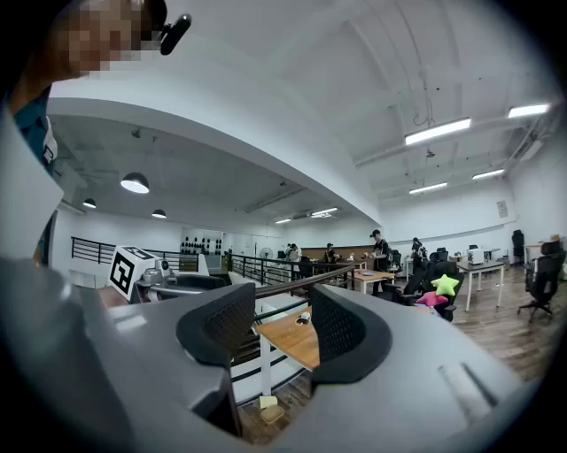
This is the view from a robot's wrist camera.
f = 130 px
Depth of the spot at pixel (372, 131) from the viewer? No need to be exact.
approximately 219 centimeters
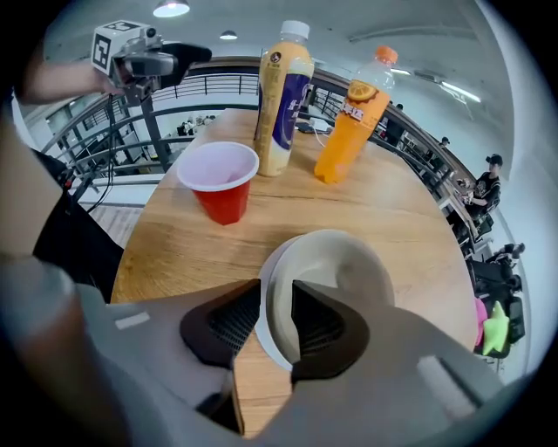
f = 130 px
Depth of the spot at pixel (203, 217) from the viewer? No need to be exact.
approximately 16 centimeters
